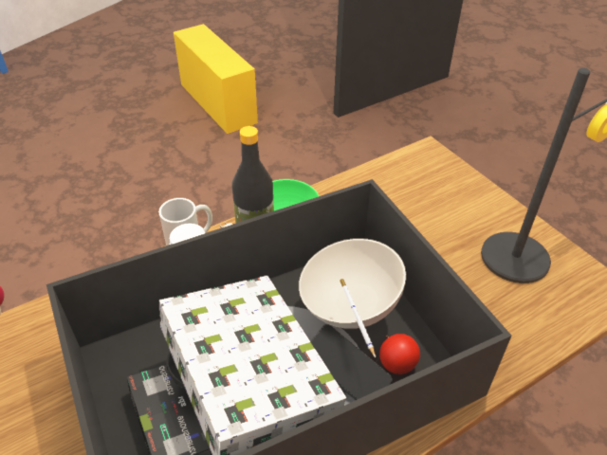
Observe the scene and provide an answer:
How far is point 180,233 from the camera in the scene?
1.097 meters

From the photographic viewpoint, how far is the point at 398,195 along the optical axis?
1363 millimetres

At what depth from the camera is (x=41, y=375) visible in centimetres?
102.4

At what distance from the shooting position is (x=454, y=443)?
5.299ft

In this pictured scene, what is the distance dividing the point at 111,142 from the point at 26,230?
1.880ft

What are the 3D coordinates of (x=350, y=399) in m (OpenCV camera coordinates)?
(0.076, 0.280, 0.975)

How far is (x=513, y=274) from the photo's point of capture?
117.6 cm

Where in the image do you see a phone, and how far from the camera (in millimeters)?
(349,364), 982 millimeters

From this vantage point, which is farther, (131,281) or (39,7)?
(39,7)

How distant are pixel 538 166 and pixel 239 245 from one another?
179.1 cm

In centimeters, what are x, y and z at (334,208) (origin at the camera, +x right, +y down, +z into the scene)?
(5.8, -3.7, 112.9)

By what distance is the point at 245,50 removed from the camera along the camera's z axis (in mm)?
3164

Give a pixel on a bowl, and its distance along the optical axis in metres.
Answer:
(362, 277), 1.103 metres

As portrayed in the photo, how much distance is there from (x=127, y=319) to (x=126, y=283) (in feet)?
0.302

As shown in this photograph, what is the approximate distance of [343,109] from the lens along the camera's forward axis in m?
2.705

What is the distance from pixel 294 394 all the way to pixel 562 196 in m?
1.858

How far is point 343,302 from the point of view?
3.529 ft

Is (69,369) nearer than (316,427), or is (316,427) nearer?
(316,427)
